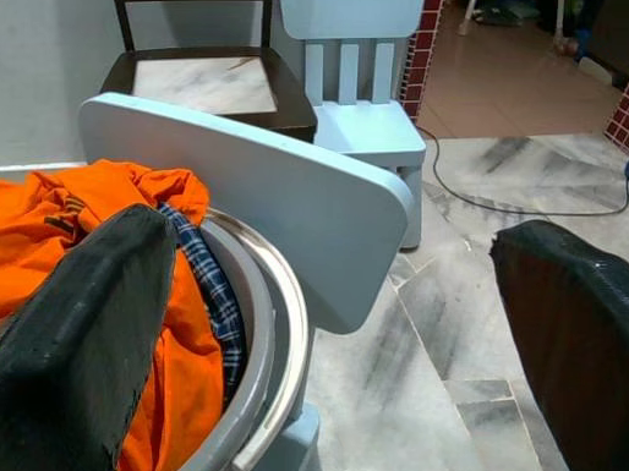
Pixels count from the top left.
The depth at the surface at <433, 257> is 1.29 meters.
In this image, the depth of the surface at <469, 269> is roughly 1.27 meters.
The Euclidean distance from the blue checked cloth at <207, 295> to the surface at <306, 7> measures 0.95 meters.
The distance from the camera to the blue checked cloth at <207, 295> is 0.44 meters.
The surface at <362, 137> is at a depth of 1.17 meters.
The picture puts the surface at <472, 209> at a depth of 1.45 meters.
